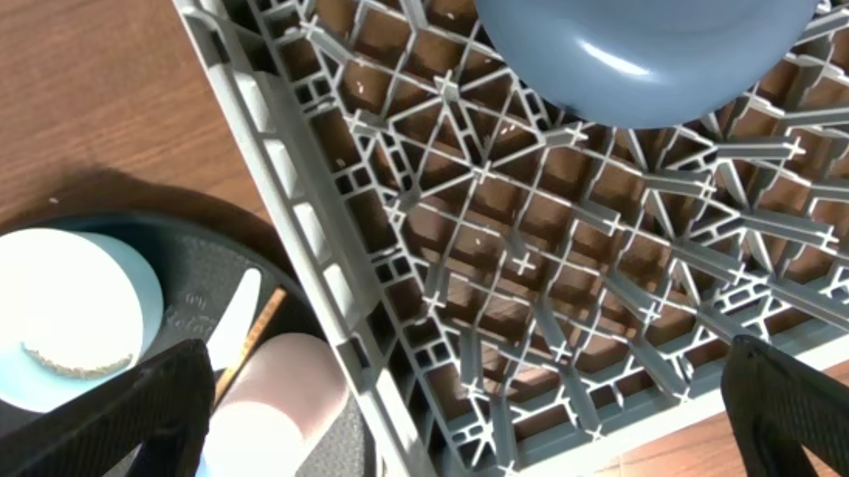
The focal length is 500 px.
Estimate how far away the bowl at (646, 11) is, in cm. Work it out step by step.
Real span ≈ 16.5 cm
Opposite edges: (484, 24), (806, 24)
Span in the image = 806 − 484 = 322 px
Depth = focal length × real span / span in the image = 500 × 16.5 / 322 = 25.6 cm
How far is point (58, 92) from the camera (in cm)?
35.5
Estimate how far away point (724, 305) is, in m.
0.359
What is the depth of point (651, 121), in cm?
27.8
